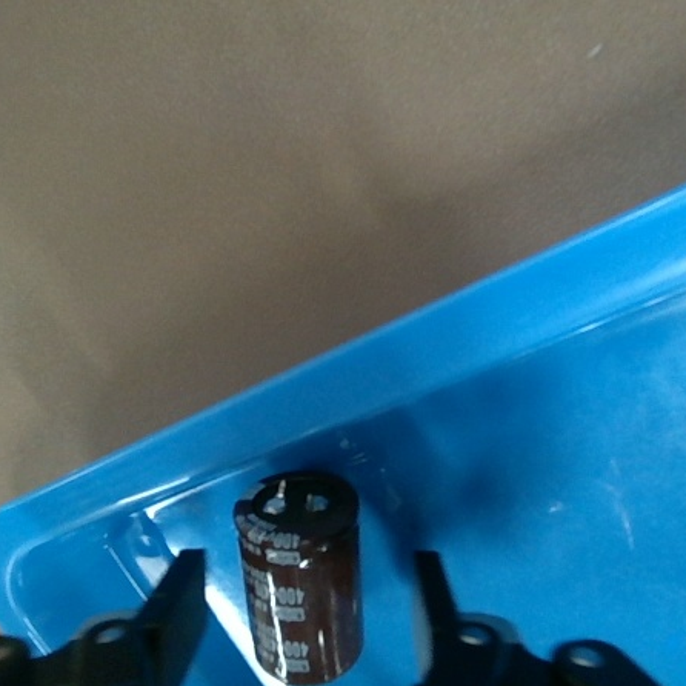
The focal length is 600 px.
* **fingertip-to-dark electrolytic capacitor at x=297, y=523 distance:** 2 inches.
